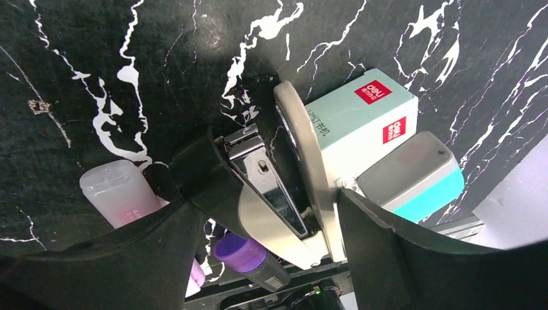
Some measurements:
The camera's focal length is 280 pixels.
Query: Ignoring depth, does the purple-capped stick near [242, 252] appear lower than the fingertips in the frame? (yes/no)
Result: yes
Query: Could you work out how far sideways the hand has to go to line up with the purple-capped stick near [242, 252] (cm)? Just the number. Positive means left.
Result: 1.3
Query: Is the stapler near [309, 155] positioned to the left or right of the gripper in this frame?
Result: right
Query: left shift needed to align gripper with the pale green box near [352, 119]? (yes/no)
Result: no
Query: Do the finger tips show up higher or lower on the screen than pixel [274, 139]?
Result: lower
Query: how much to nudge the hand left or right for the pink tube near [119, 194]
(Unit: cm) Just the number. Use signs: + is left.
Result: 5.8
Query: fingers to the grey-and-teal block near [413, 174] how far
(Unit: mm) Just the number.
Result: 76
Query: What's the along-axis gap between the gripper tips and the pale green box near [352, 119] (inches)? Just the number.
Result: 0.4
